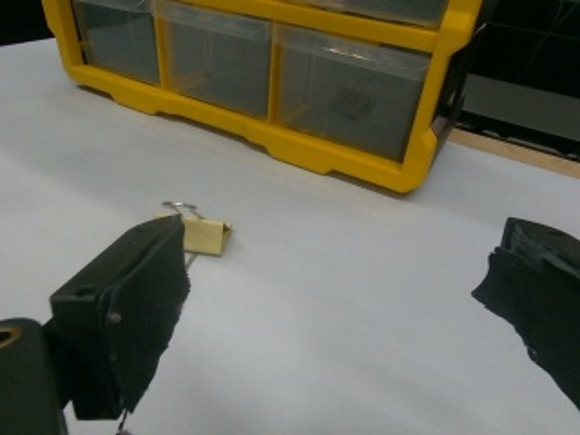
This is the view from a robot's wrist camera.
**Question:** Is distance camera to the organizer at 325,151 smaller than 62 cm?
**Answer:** Yes.

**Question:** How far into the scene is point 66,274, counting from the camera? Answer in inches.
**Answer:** 8.6 in.

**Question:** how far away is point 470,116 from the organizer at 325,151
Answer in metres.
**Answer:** 1.444 m.

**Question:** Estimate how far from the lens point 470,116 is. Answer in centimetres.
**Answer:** 153.3 cm.

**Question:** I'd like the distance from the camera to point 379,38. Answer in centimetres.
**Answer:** 25.6 cm.

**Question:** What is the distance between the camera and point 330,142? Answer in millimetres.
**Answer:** 319 mm.

